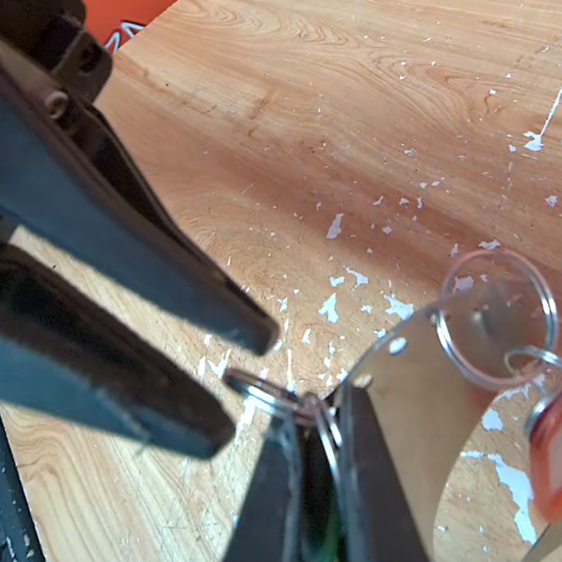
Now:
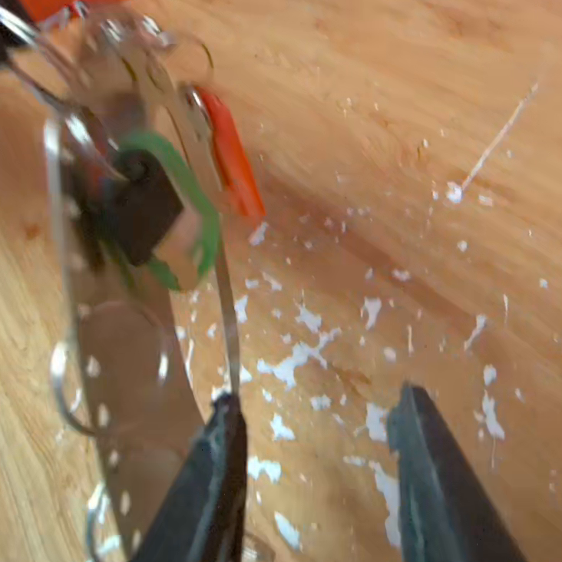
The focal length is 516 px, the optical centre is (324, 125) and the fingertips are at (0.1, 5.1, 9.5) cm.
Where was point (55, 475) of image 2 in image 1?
[188, 501]
